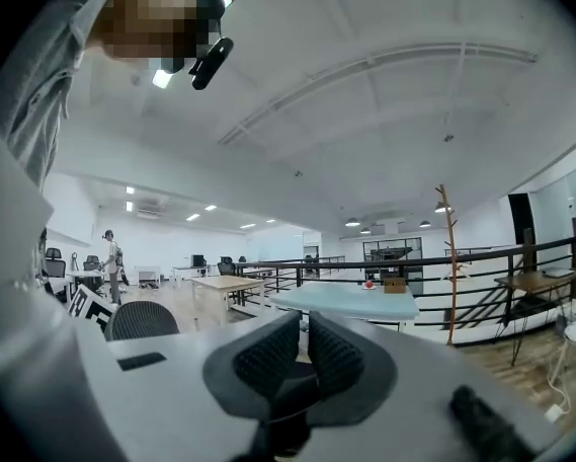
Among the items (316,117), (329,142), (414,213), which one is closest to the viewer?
(316,117)

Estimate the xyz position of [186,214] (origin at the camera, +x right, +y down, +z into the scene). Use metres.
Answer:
(-4.727, -0.796, 6.546)

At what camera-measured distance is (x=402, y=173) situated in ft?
12.997

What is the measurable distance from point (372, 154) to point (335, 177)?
1.437 m

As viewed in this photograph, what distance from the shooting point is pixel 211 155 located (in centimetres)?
285.9

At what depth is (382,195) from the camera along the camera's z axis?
17.528 ft

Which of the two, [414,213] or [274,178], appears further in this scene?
[414,213]

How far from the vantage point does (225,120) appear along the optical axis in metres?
2.431

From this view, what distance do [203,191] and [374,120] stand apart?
145.68 inches

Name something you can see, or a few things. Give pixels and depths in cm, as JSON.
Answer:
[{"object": "desk", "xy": [357, 300], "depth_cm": 113.8}]

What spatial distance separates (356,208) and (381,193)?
1539mm

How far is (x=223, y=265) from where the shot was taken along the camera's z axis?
3608mm

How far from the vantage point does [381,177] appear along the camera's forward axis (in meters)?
4.381

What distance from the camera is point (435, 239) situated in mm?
5764

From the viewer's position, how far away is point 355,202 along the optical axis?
6.155m

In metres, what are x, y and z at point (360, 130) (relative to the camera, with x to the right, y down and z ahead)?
(1.540, -2.225, 2.782)

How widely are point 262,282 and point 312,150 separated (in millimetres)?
3305

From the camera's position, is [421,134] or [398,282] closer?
[398,282]
